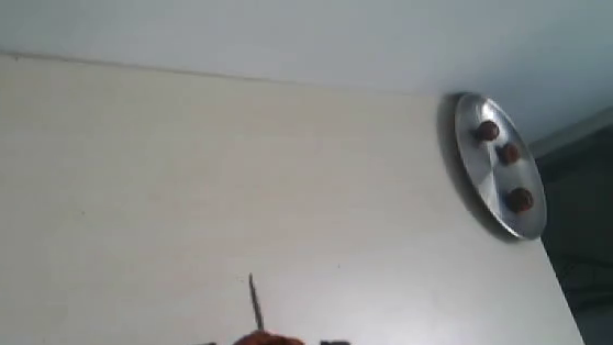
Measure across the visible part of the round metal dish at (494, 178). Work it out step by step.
Real span ~ 20.6 cm
Edges: (464, 94), (536, 238)
Span in pixels = sqrt((536 - 464)**2 + (238 - 94)**2) = 161 px
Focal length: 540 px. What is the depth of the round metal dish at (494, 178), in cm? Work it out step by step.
Depth = focal length * real span / span in pixels = 540 * 20.6 / 161 = 69.1 cm
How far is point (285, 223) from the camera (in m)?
0.432
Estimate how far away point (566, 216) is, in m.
2.437
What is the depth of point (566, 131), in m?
1.238
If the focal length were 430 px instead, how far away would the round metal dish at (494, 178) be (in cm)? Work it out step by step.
Depth = focal length * real span / span in pixels = 430 * 20.6 / 161 = 55.0 cm
